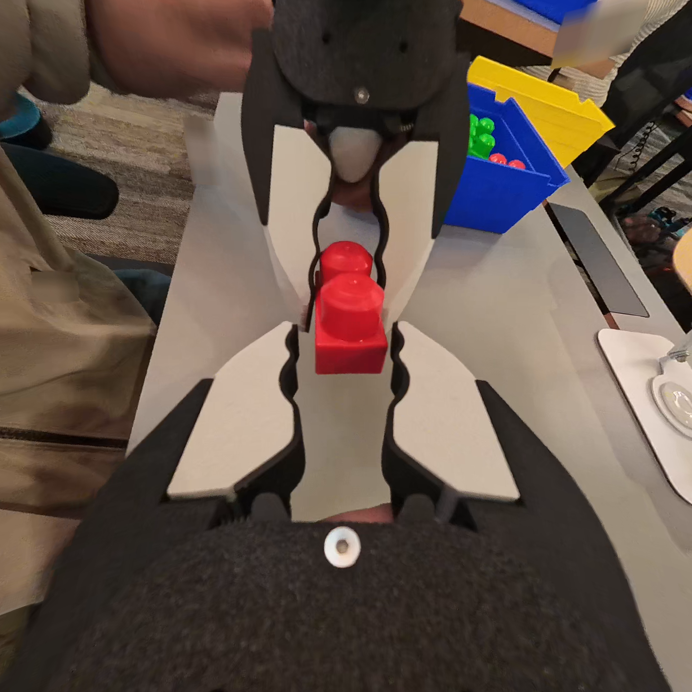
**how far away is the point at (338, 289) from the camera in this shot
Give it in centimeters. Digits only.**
11.8

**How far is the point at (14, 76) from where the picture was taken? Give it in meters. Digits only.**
0.203

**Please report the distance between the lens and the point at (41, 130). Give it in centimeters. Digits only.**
114.6

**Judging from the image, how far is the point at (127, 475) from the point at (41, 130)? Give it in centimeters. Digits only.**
181.0

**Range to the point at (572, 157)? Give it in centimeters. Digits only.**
61.2

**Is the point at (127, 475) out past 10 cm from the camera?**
No

